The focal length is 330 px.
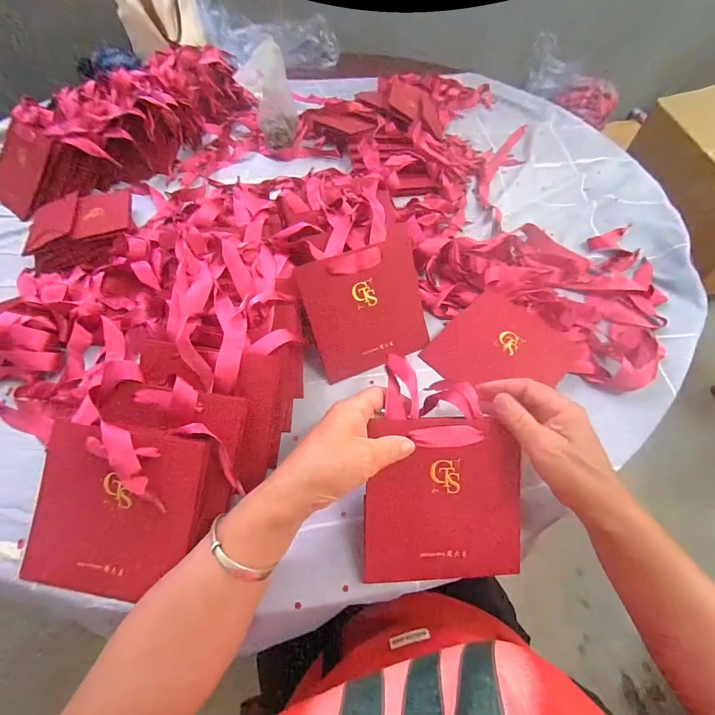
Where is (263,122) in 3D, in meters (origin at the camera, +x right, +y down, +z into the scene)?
(-0.187, -0.467, 0.662)

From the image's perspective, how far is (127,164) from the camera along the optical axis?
0.62 m

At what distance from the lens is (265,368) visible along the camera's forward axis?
324 mm

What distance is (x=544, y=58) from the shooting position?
1353 millimetres

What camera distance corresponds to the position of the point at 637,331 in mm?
425

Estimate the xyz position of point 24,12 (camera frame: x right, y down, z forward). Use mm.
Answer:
(-1077, -1118, 1077)

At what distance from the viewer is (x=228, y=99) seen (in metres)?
0.80

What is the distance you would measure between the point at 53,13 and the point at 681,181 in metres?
2.10

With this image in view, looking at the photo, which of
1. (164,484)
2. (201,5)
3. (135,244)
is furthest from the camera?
(201,5)

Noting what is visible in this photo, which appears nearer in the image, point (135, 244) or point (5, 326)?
point (5, 326)

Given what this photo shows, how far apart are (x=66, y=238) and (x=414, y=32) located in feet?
4.73

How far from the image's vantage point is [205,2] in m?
0.88

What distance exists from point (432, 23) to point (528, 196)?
1111 millimetres

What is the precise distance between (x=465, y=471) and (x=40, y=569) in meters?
0.38

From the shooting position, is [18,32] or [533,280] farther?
[18,32]

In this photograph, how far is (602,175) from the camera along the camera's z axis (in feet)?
2.21

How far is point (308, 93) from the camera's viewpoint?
88.1 cm

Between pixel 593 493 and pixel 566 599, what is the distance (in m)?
0.96

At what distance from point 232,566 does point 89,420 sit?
7.46 inches

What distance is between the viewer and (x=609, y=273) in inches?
19.56

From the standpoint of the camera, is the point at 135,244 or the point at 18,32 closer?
the point at 135,244

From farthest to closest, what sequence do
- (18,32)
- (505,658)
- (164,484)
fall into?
1. (18,32)
2. (164,484)
3. (505,658)

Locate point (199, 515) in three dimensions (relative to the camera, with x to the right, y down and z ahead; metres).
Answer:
(-0.135, 0.135, 0.284)
